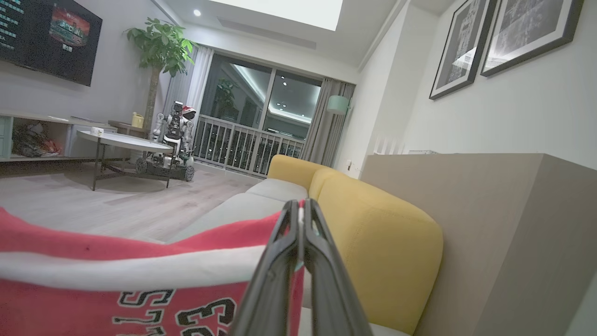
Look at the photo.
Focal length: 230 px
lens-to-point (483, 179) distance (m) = 0.64
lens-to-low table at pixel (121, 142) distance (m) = 1.98
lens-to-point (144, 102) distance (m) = 3.33
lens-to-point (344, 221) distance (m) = 0.78
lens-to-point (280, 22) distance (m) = 3.13
